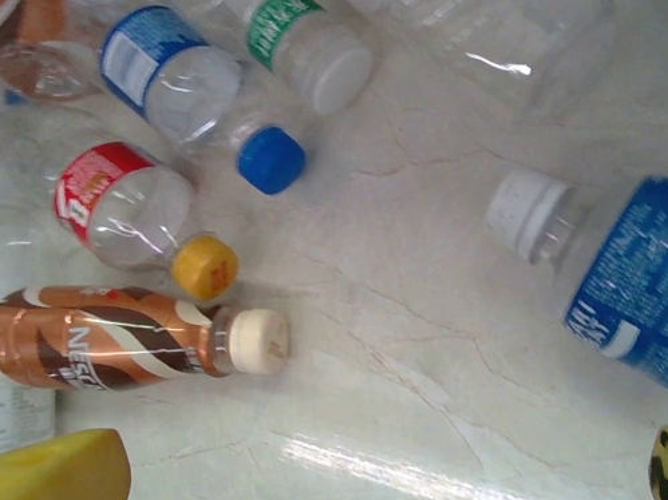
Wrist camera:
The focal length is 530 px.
Question: Of the brown bottle at column 54, row 336 and the blue cap at column 271, row 161, how many sit further left in the photo than the blue cap at column 271, row 161: one or none?
Answer: one

Question: After turning the picture upside down, would the brown bottle at column 54, row 336 end up nearer the top edge than the blue-capped bottle at column 205, row 100?
Answer: yes

Question: If the blue-capped bottle at column 205, row 100 were moved slightly leftward in the frame, would it get farther from the brown bottle at column 54, row 336 in the image?
Answer: no

Question: If the photo were flipped upside down, which of the blue cap at column 271, row 161 or the brown bottle at column 54, row 336 would end up nearer the bottom edge?
Answer: the blue cap

